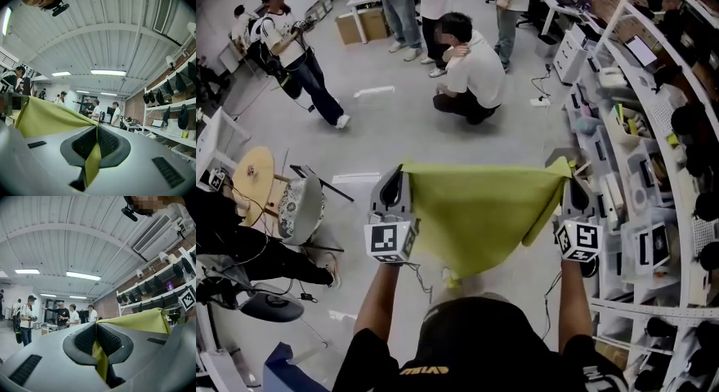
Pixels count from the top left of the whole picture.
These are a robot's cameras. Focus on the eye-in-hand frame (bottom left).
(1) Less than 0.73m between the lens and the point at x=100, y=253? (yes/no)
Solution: no
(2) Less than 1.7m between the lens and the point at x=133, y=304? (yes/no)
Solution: yes
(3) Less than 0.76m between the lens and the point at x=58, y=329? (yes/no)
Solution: no
